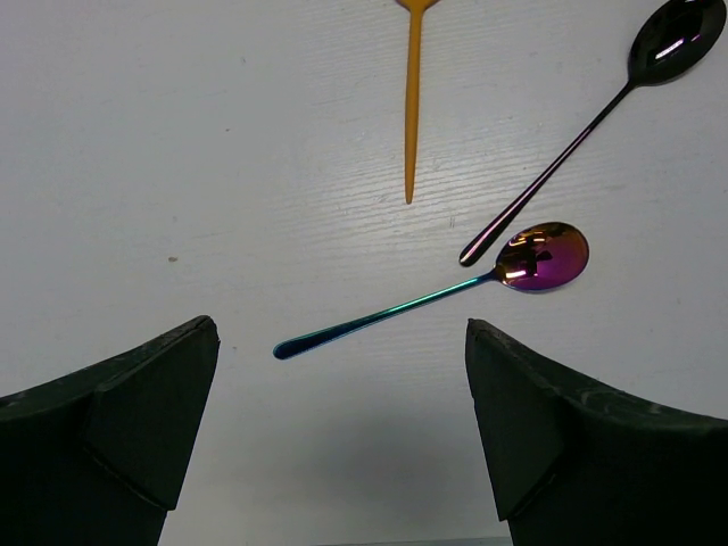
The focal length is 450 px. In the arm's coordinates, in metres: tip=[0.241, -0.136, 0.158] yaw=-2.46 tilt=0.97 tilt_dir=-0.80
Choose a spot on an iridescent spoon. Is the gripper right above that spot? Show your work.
Iridescent spoon: at (438, 298)
Where the gripper would land: (377, 321)
Error right in the picture ≈ 0.040 m
Error up in the picture ≈ 0.016 m
Picture right, in the arm's axes = (cos(yaw), sin(yaw)) = (cos(-2.46), sin(-2.46)) = (-0.777, -0.630)
Picture up, in the arm's axes = (-sin(yaw), cos(yaw)) = (0.630, -0.777)
Move = error right × picture right + error up × picture up = 0.040 × (-0.777, -0.630) + 0.016 × (0.630, -0.777) = (-0.021, -0.038) m
Goal = tip + move = (0.241, -0.136) + (-0.021, -0.038) = (0.220, -0.174) m
Length of the move = √((-0.021)² + (-0.038)²) = 0.043 m
Lined up (within 0.02 m)? 0.043 ≥ 0.02, so no
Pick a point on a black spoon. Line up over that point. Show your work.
Black spoon: at (563, 154)
Where the gripper would land: (377, 321)
Error right in the picture ≈ 0.119 m
Error up in the picture ≈ 0.107 m
Picture right, in the arm's axes = (cos(yaw), sin(yaw)) = (cos(-2.46), sin(-2.46)) = (-0.777, -0.630)
Picture up, in the arm's axes = (-sin(yaw), cos(yaw)) = (0.630, -0.777)
Move = error right × picture right + error up × picture up = 0.119 × (-0.777, -0.630) + 0.107 × (0.630, -0.777) = (-0.025, -0.158) m
Goal = tip + move = (0.241, -0.136) + (-0.025, -0.158) = (0.216, -0.294) m
Length of the move = √((-0.025)² + (-0.158)²) = 0.160 m
Lined up before the move (within 0.02 m)? 0.160 ≥ 0.02, so no
